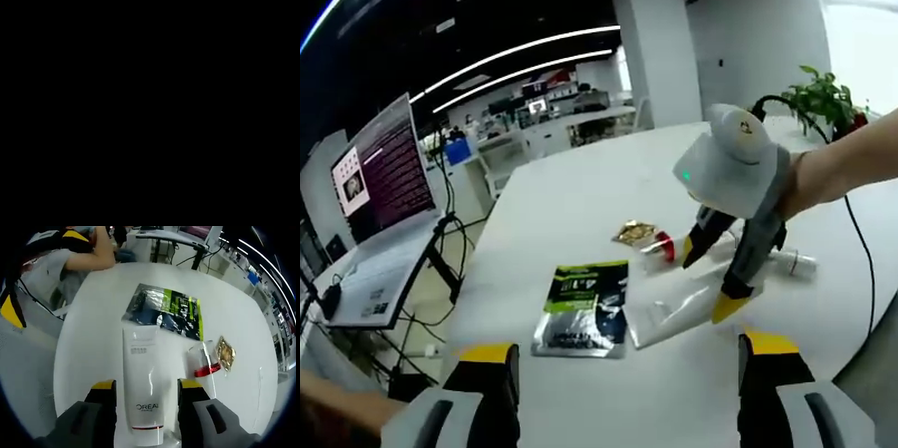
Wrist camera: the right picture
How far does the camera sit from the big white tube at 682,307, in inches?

10.4 in.

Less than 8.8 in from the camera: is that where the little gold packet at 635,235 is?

No.

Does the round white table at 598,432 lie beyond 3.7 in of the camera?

Yes.

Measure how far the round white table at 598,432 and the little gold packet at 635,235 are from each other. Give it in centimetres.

31.3 cm.

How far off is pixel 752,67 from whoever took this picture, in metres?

2.019 m.

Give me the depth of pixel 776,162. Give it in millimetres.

125 mm.

